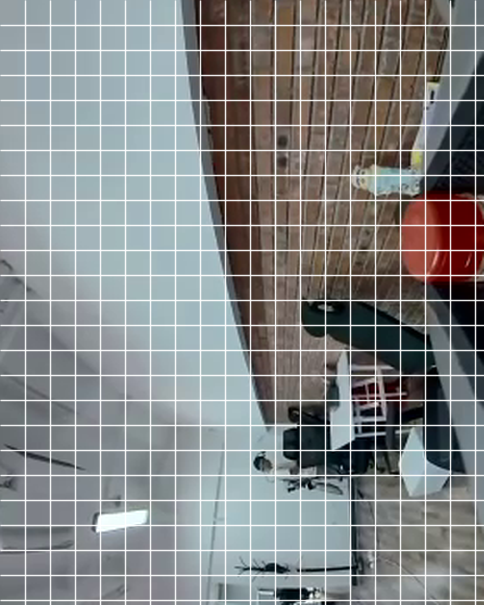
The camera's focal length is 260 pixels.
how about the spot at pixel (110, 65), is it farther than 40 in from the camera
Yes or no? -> no
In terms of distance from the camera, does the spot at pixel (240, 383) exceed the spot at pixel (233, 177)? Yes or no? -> yes
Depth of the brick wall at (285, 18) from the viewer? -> 16.7 in
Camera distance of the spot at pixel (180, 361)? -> 78.6 in
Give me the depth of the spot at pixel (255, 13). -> 16.8 in
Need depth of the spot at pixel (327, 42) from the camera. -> 17.8 in
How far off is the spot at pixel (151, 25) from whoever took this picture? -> 16.0 in
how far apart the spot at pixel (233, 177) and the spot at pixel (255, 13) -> 20.5 in
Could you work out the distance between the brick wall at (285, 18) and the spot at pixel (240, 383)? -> 90.1 in
